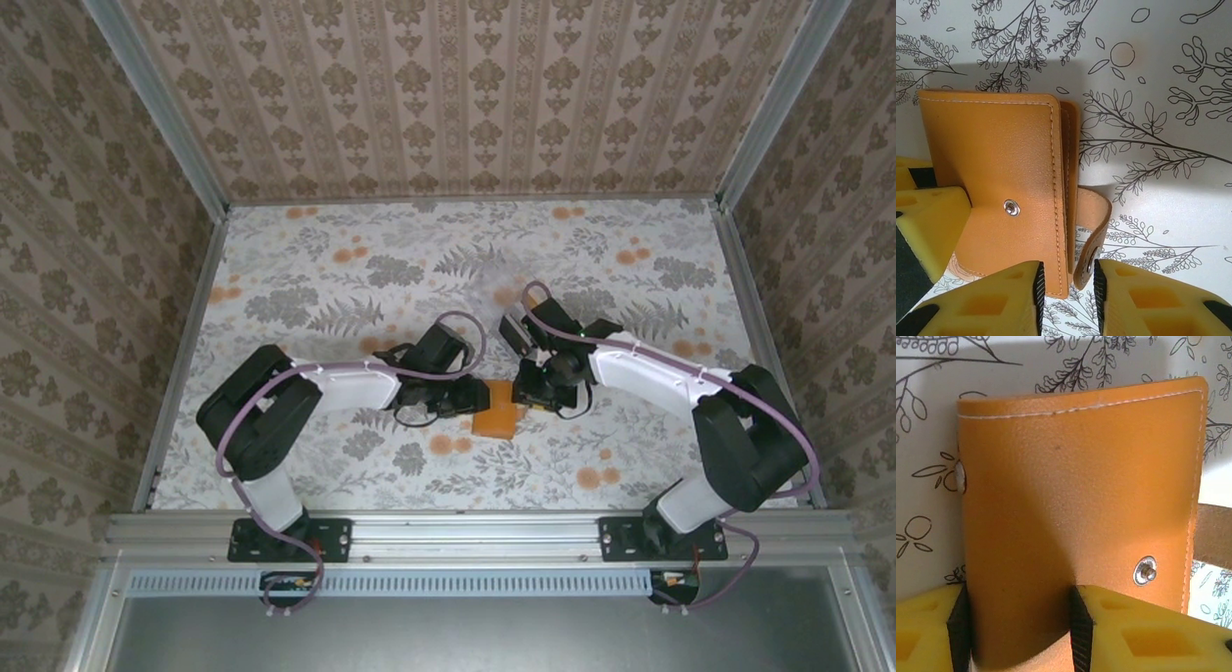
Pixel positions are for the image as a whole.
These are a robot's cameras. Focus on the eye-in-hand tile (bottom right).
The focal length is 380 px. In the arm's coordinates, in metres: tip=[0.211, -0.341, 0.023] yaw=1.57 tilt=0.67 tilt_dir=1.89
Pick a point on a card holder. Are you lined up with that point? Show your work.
Card holder: at (1078, 482)
Spot straight below the gripper: (1020, 602)
Gap right in the image ≈ 0.010 m
Gap up in the image ≈ 0.031 m
Image right, in the arm's axes = (cos(yaw), sin(yaw)) = (cos(1.57), sin(1.57)) = (0.001, 1.000)
Image up, in the arm's axes = (-sin(yaw), cos(yaw)) = (-1.000, 0.001)
Move = gap right · image right + gap up · image up = 0.010 · (0.001, 1.000) + 0.031 · (-1.000, 0.001) = (-0.031, 0.010) m
Goal = tip + move = (0.211, -0.341) + (-0.031, 0.010) = (0.180, -0.331) m
Distance to move = √((-0.031)² + 0.010²) = 0.033 m
Lined up (within 0.02 m)? 0.033 ≥ 0.02, so no
